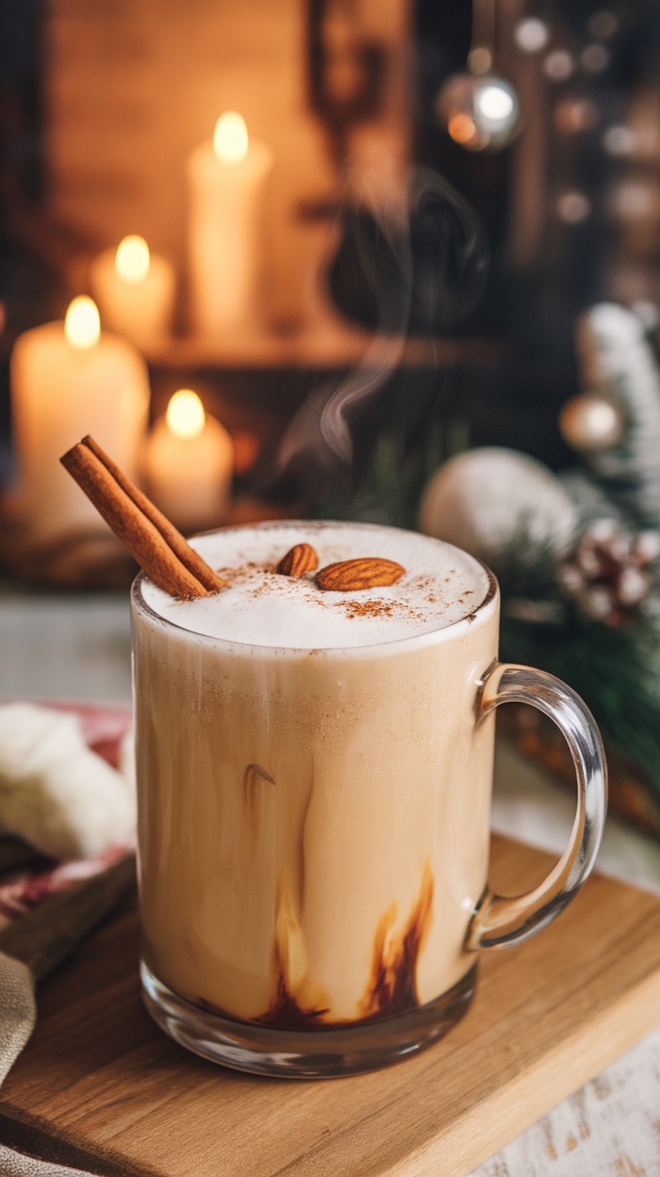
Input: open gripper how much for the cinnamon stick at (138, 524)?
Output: 12 millimeters
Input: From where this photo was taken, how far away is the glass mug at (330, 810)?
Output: 460 millimeters
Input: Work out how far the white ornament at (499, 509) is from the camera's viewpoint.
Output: 743 millimeters
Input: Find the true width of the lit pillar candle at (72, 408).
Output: 64 millimeters
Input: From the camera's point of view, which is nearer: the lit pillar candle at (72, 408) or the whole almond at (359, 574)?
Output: the whole almond
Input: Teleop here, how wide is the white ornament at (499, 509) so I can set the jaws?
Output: 62 millimeters
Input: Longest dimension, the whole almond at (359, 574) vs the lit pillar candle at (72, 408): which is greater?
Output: the lit pillar candle
